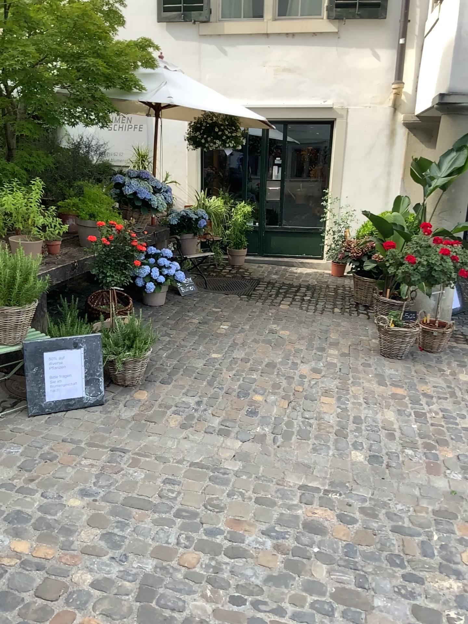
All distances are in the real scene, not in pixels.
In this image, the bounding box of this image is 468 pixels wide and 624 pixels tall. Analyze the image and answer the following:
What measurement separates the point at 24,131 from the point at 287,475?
296 cm

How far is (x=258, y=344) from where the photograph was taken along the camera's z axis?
4.48 meters

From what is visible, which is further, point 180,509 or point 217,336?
point 217,336

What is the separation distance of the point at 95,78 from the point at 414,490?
11.0ft

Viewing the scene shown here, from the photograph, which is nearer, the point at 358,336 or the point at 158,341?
the point at 158,341

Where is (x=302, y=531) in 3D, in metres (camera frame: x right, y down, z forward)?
(0.30, 0.98, 2.25)

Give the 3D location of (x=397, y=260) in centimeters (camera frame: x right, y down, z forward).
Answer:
(139, -38, 439)

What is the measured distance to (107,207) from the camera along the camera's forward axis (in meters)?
4.30

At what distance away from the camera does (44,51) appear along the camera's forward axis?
11.0 ft

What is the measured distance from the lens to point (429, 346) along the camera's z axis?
459 centimetres

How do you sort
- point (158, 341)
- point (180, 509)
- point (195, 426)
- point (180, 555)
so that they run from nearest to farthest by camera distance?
1. point (180, 555)
2. point (180, 509)
3. point (195, 426)
4. point (158, 341)

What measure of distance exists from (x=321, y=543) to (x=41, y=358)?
188 cm

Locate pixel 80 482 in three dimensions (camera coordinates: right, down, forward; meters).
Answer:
(-0.72, 0.84, 2.46)

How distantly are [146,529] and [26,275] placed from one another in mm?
1630

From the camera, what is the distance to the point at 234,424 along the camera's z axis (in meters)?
3.17

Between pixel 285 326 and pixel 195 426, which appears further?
pixel 285 326

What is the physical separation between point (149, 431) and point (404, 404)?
1.76 m

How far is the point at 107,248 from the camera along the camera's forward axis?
363 centimetres

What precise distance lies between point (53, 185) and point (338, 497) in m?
3.40

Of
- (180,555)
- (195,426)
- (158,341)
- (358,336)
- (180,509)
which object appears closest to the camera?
(180,555)

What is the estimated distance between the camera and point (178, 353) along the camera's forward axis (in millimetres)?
4160

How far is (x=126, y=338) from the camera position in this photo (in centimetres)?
356

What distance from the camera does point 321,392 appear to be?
3670 millimetres
